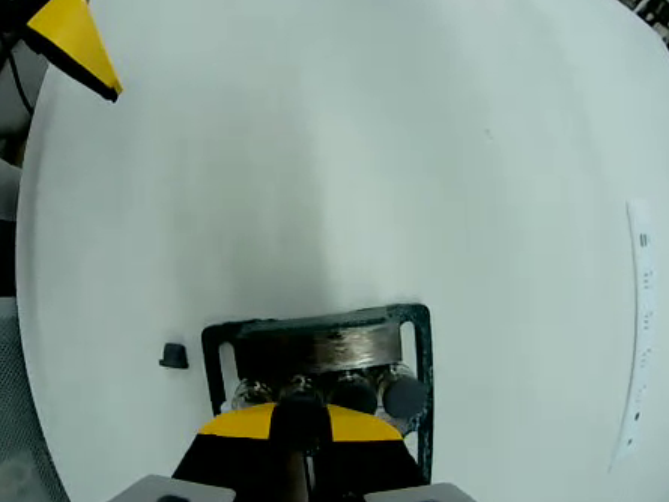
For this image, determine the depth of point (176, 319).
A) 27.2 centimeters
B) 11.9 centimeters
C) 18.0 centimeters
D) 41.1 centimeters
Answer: C) 18.0 centimeters
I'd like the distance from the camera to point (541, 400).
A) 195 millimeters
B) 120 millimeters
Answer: A) 195 millimeters
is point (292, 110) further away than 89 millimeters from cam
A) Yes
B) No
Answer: A) Yes
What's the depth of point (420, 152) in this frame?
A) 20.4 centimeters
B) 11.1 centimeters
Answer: A) 20.4 centimeters
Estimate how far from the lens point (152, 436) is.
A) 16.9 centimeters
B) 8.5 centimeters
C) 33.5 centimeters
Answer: A) 16.9 centimeters
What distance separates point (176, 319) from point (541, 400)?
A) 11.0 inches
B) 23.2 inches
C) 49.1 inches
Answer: A) 11.0 inches
